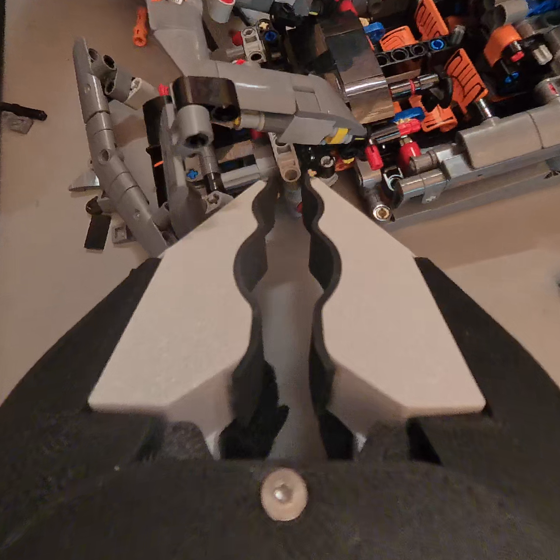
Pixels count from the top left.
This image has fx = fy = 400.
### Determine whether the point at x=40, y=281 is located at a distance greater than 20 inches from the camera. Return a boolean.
false

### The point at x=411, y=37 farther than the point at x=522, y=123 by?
around 1.1 inches

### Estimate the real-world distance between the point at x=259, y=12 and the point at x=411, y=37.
around 2.6 inches

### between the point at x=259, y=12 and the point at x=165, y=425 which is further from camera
the point at x=259, y=12

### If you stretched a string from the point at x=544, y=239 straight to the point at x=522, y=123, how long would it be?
around 2.5 inches

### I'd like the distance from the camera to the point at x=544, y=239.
around 6.6 inches

